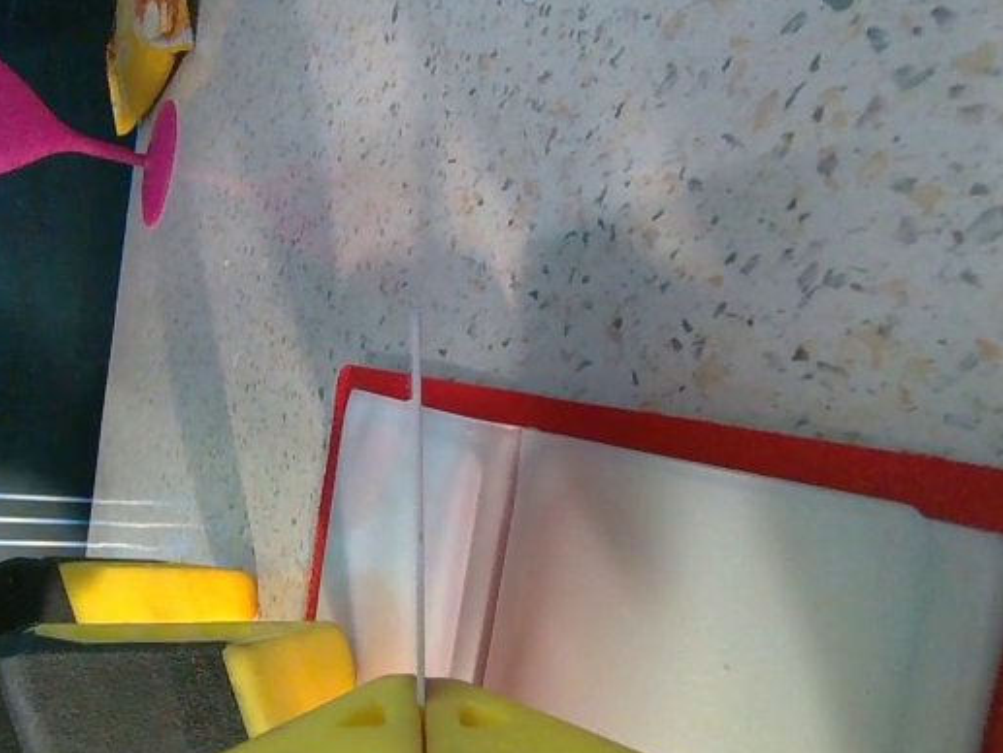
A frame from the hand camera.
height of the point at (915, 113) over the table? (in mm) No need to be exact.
0 millimetres
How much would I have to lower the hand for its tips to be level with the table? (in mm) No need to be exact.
37 millimetres
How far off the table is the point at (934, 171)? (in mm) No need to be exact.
0 millimetres
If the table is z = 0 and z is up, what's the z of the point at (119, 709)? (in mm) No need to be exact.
63 millimetres
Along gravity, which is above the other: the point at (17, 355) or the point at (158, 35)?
the point at (17, 355)
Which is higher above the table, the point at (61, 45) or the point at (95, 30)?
the point at (61, 45)
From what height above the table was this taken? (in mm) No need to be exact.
90 millimetres
